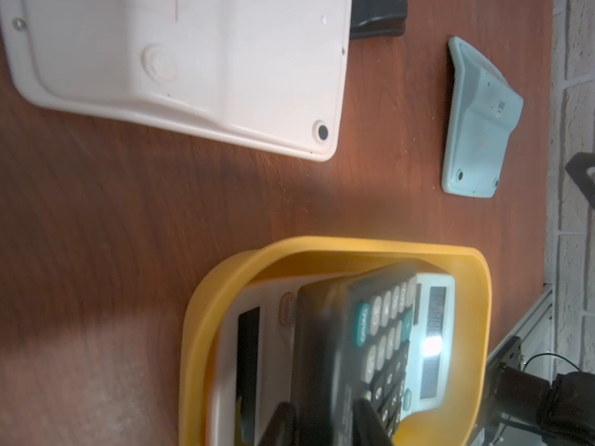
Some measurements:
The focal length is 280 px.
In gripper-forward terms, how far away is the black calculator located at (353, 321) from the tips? 0.5 cm.
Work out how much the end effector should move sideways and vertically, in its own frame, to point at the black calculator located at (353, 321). Right: 0.8 cm and up: 3.1 cm.
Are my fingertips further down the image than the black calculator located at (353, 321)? Yes.
